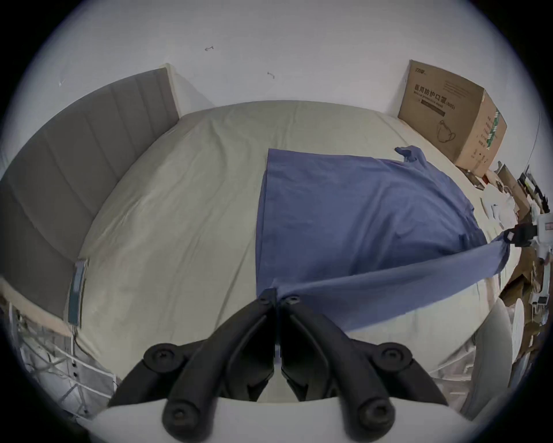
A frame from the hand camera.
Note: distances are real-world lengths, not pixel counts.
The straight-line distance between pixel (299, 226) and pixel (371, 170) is 9.8 in.
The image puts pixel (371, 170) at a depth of 13.4 in.
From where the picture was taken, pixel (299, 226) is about 10.1 in away.
